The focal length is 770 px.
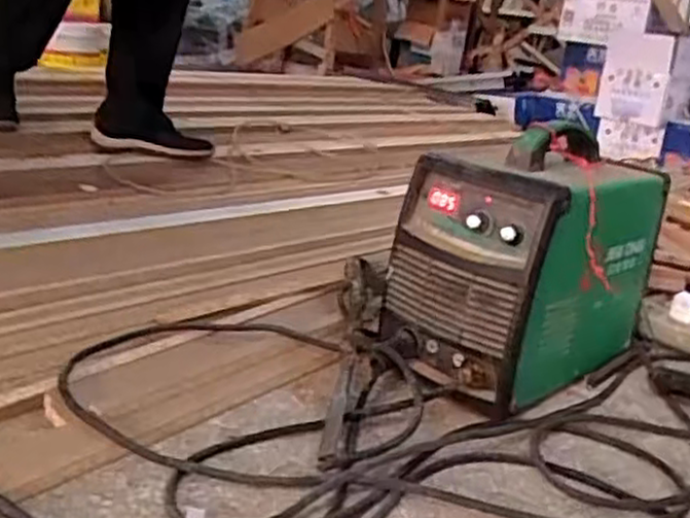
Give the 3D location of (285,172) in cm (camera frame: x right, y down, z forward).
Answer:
(-13.8, -20.0, 177.0)

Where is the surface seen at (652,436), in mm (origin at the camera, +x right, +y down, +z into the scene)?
(381, 219, 963)

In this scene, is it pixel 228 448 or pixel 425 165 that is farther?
pixel 425 165

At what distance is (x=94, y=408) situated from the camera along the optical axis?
0.829 metres

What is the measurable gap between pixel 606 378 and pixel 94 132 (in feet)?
3.680

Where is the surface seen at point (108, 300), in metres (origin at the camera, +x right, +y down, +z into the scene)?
(-0.324, 0.056, 1.056)

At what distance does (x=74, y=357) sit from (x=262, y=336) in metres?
0.241

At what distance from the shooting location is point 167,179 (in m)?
1.563

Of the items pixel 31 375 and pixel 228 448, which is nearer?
pixel 228 448

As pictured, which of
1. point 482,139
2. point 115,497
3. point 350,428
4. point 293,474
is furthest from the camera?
point 482,139

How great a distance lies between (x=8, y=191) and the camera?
1.344 meters

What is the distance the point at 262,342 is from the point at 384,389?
172mm

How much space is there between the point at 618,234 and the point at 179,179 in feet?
2.929

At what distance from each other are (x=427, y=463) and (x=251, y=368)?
0.861ft

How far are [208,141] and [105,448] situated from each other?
3.711 feet

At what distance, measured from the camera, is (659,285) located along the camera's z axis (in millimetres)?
1403

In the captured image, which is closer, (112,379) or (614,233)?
(112,379)

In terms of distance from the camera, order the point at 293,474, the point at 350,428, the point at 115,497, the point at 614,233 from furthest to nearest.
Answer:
the point at 614,233 > the point at 350,428 > the point at 293,474 > the point at 115,497

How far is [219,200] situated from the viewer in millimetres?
1506

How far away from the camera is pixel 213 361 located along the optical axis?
970 millimetres

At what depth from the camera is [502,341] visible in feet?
3.026

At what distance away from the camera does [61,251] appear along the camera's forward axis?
115.6 cm

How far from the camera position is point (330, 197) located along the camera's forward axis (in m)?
1.684
